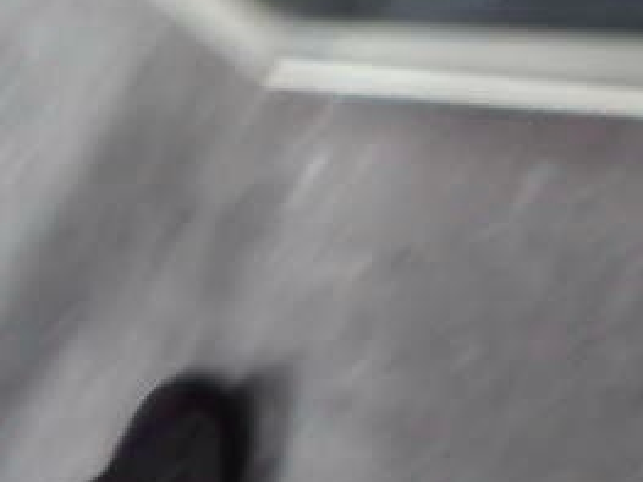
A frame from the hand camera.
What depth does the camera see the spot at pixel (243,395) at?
479 mm
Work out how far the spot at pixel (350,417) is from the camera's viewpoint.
436 mm
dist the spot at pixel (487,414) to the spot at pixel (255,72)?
260 mm
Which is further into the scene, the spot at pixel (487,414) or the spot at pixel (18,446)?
The spot at pixel (18,446)
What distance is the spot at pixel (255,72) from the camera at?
585 mm
